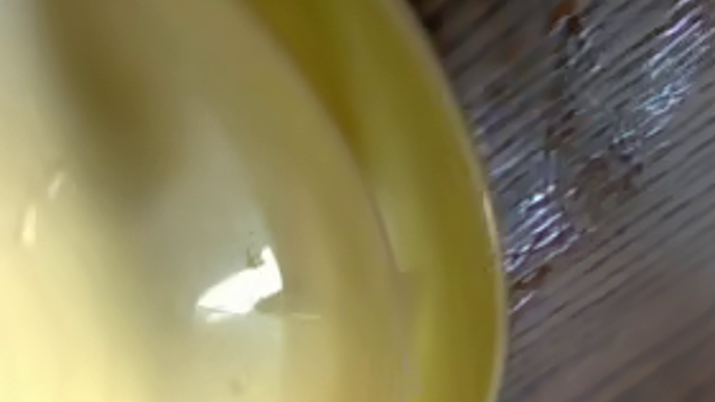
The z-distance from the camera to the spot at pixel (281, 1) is 10.1 cm.
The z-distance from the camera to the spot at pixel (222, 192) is 11.5 cm.
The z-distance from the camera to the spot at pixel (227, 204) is 11.6 cm.
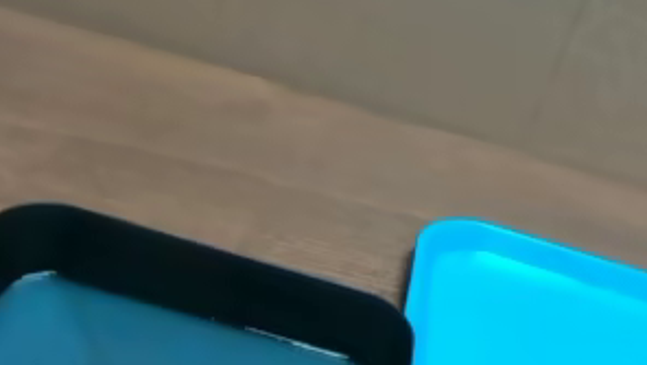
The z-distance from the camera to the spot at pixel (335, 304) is 32.3 cm.
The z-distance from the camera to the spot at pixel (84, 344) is 31.1 cm.
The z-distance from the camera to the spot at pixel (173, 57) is 60.3 cm.
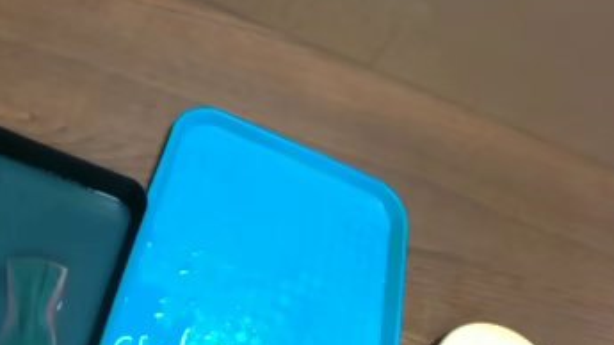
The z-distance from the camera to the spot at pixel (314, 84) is 78.1 cm.
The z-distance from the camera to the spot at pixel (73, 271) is 50.4 cm.
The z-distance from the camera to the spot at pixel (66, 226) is 52.1 cm.
